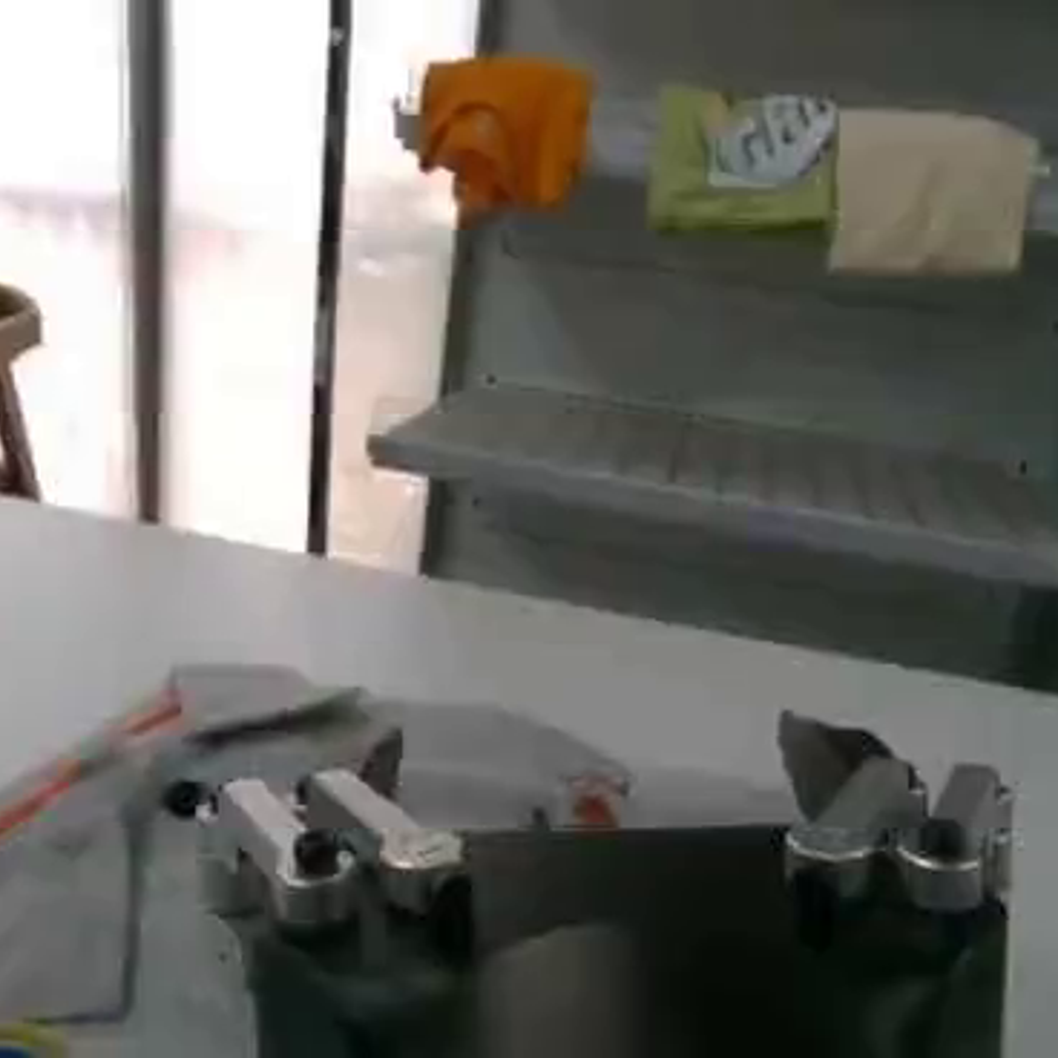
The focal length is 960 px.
The estimated width of the fabric @ (938, 171) is 18.8 cm.
The fabric @ (938, 171) lies at roughly 95.3 cm from the camera.
